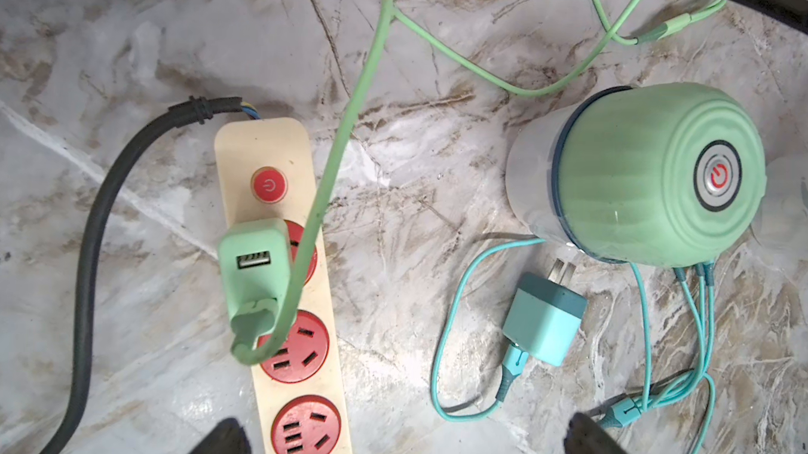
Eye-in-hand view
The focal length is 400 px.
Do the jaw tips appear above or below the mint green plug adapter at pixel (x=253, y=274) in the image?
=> Below
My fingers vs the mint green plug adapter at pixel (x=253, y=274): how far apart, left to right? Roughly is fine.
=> Left 0.06 m
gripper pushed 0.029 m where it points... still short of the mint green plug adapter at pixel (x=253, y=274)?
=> Yes
